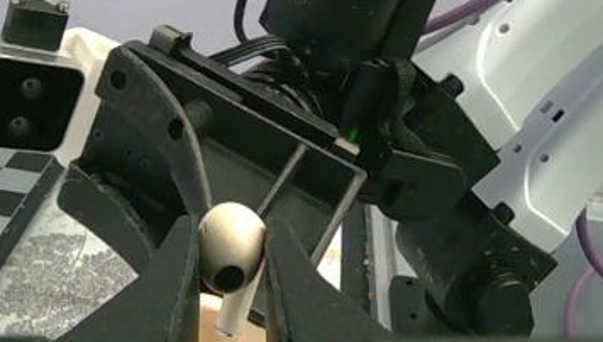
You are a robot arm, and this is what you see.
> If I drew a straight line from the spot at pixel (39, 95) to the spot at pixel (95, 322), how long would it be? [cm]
21.7 centimetres
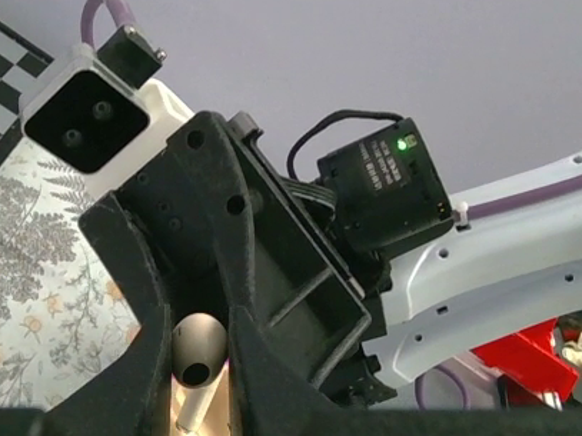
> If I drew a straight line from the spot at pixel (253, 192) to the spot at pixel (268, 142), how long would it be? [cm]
52.0 centimetres
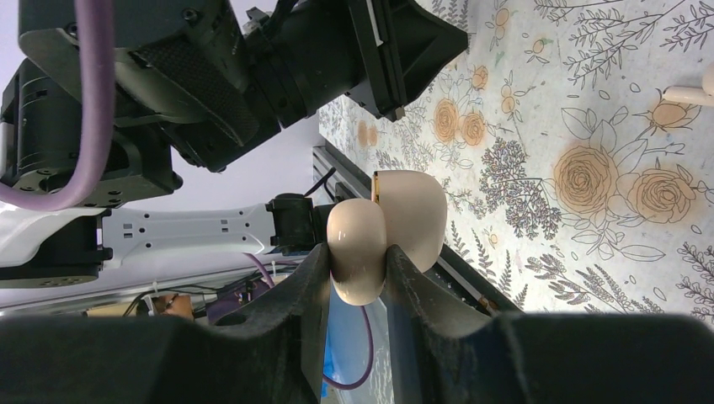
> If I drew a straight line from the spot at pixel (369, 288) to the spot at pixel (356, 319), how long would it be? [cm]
54.3 centimetres
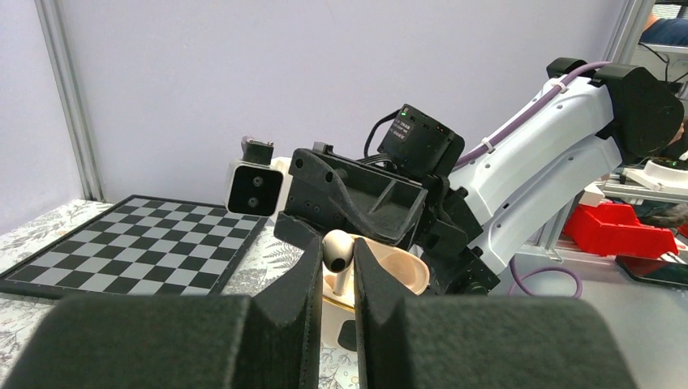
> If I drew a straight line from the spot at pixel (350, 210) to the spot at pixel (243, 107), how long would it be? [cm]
57.4 centimetres
